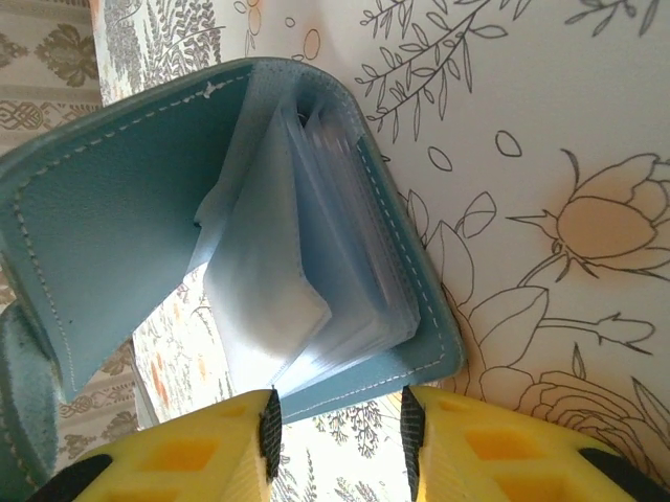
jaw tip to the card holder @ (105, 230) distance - 6.5 cm
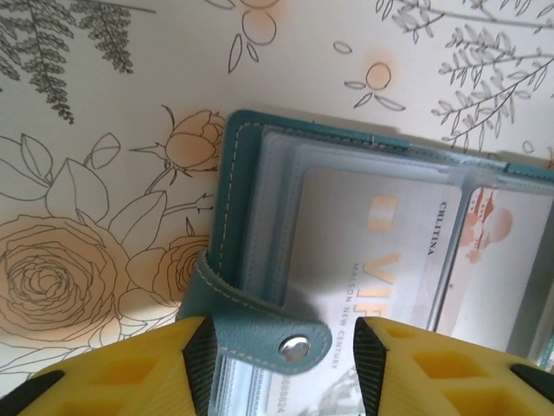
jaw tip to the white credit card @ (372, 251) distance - 3.6 cm
